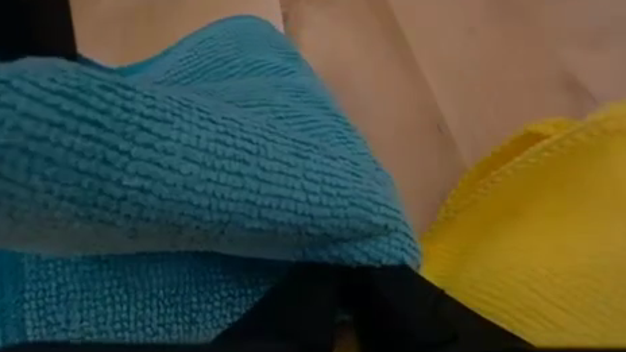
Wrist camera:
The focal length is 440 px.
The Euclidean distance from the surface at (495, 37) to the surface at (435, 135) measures 5 centimeters.
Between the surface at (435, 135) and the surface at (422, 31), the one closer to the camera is the surface at (435, 135).
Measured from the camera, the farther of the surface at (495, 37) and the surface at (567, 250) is the surface at (495, 37).
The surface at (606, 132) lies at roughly 11 centimeters from the camera.
